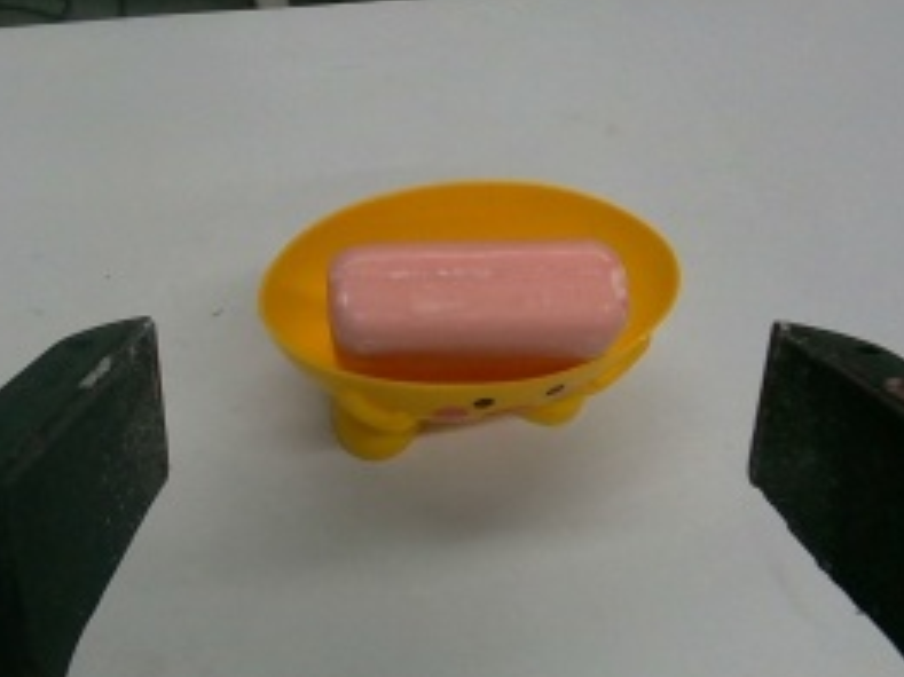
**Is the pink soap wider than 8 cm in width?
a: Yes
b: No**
b

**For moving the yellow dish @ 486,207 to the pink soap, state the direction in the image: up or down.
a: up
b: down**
b

